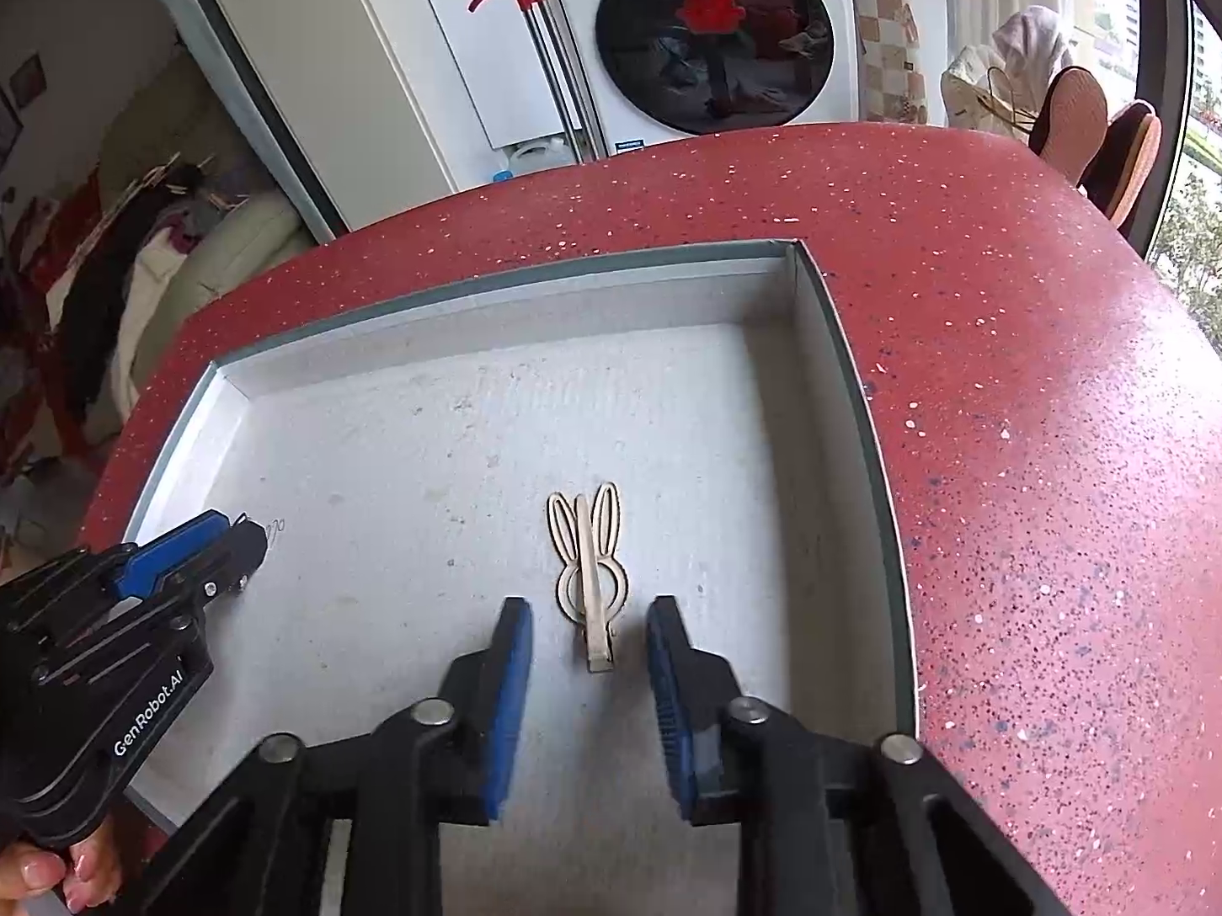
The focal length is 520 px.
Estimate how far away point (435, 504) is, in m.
0.17
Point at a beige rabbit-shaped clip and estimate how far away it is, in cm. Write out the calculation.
Pixel: (583, 538)
Endpoints: (557, 582), (626, 574)
Size in pixels = √((626 − 557)² + (582 − 574)²) = 69 px
True size ≈ 1.9 cm
Distance from the camera = focal length × true size ÷ size in pixels = 520 × 1.9 ÷ 69 = 14.3 cm
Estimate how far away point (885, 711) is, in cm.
8.4
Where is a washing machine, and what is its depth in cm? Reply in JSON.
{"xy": [658, 44], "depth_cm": 75.1}
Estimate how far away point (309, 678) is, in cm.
14.5
